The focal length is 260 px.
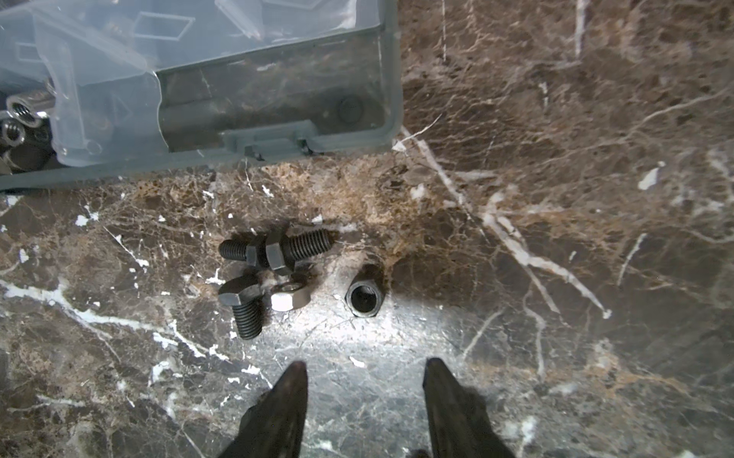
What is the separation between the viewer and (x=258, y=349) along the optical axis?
0.565 ft

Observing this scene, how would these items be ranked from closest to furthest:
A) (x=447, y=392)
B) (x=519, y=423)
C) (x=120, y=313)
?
(x=447, y=392), (x=519, y=423), (x=120, y=313)

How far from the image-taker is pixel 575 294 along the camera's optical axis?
0.454ft

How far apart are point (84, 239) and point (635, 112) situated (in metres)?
0.348

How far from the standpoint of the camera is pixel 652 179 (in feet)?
0.421

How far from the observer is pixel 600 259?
0.135 meters

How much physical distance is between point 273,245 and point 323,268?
0.034 metres

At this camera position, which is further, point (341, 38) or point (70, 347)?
point (70, 347)

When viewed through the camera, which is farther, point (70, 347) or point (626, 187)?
point (70, 347)

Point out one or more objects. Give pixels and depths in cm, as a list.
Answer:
- black nut [363,299]: 15.0 cm
- silver nut [288,297]: 14.2 cm

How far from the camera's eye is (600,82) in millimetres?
128

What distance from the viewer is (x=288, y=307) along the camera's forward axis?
0.142m

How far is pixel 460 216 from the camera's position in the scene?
0.473 feet

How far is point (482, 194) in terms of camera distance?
0.141m

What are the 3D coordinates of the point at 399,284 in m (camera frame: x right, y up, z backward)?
(0.020, -0.032, -0.153)

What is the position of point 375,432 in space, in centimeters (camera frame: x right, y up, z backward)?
(0.7, -12.2, -16.4)

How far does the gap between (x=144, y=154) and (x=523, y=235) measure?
21.8 centimetres

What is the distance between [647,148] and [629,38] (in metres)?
0.050
